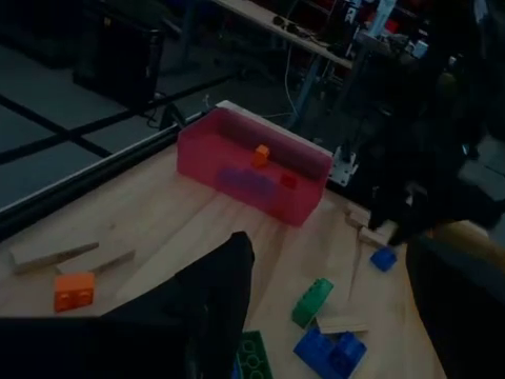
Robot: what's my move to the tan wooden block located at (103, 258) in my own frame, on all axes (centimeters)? You'd move 23cm to the left, 14cm down and 23cm forward.
